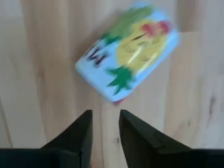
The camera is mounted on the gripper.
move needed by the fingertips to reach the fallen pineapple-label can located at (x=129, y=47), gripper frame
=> Right by 22 millimeters, then up by 41 millimeters, then forward by 48 millimeters.
